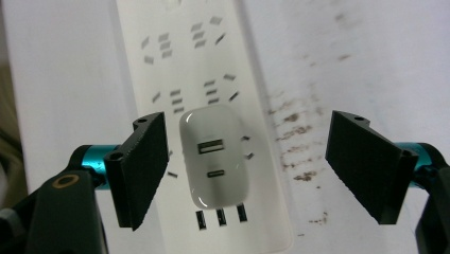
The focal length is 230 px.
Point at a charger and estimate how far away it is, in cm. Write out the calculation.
Pixel: (214, 156)
Endpoints: (207, 106), (222, 208)
Span in pixels = √((222 − 207)² + (208 − 106)²) = 103 px
Physical span ≈ 6.9 cm
Distance from the camera = focal length × physical span / span in pixels = 230 × 6.9 / 103 = 15.4 cm
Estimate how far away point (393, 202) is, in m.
0.072
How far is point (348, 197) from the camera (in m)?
0.168
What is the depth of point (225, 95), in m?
0.158
